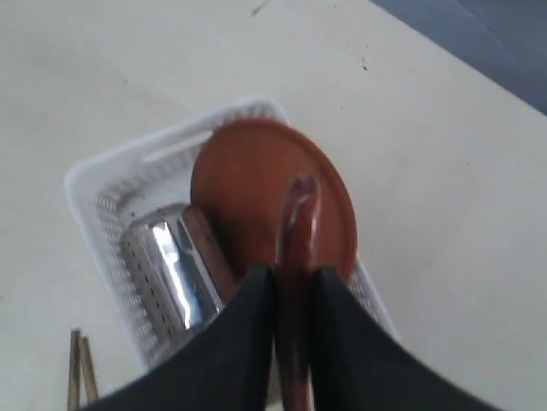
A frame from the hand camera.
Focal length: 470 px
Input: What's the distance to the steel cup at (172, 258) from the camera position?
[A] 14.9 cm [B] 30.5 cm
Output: B
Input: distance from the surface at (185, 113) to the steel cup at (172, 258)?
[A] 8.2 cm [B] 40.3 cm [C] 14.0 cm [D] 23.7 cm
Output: C
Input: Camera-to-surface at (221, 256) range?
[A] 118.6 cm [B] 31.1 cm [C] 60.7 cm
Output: B
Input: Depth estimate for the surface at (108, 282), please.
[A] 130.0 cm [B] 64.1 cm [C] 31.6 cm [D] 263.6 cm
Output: C
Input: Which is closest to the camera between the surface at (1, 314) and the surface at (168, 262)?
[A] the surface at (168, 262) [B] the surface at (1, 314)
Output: A
